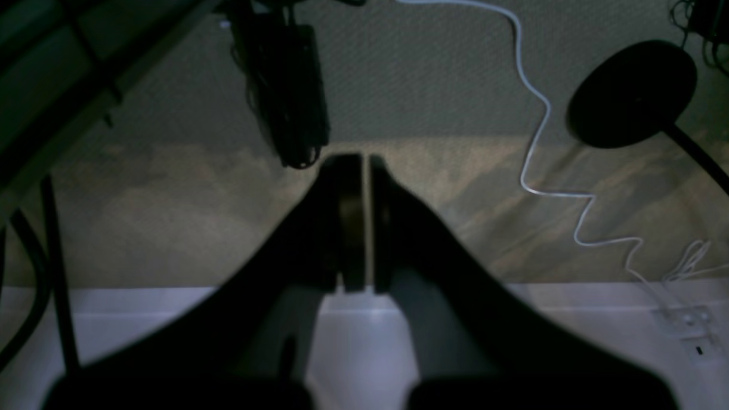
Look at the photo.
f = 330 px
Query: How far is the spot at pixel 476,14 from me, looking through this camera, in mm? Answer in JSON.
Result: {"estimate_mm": 534}
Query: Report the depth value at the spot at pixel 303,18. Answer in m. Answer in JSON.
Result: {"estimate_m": 0.530}
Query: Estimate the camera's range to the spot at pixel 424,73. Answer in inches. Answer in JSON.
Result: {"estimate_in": 23.7}
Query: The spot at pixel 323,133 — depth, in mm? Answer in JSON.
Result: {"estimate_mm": 660}
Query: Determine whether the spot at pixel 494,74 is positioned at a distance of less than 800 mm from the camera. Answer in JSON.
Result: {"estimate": true}
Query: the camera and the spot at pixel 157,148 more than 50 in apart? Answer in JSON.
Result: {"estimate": false}
